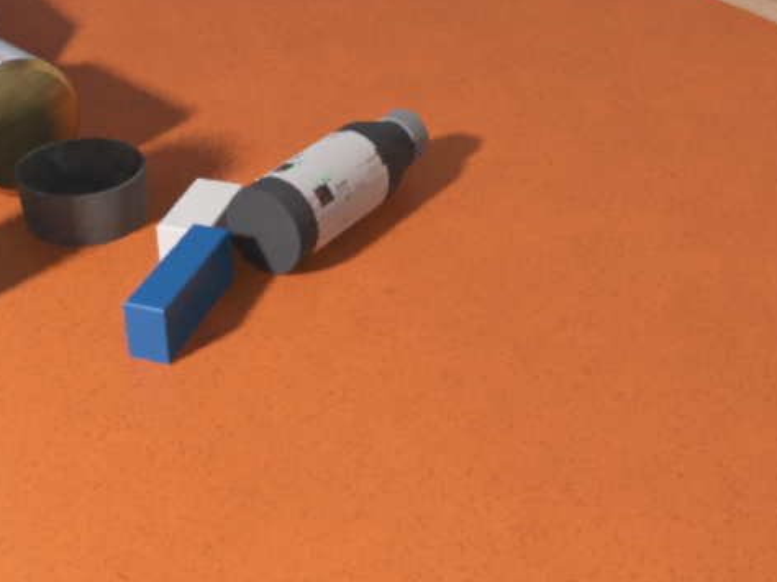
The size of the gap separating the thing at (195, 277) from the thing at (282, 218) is 15 mm.
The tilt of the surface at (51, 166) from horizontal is 87 degrees.
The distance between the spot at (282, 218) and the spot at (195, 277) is 55 mm.
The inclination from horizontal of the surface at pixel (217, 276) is 90 degrees.
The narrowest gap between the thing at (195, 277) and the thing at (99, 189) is 52 mm.
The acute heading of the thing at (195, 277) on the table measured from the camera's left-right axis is 74 degrees.
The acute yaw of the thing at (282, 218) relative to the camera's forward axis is 31 degrees.
